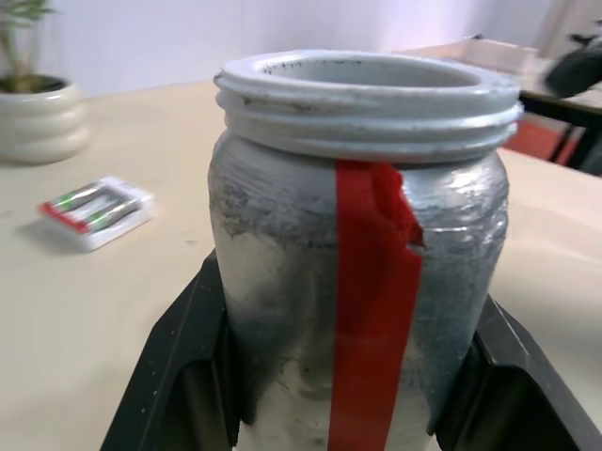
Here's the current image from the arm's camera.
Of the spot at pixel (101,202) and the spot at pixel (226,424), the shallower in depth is the spot at pixel (226,424).
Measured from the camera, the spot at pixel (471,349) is 61 mm away.
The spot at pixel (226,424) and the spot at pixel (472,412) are 43 mm apart.
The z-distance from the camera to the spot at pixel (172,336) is 61 mm.
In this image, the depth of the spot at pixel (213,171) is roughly 62 mm.
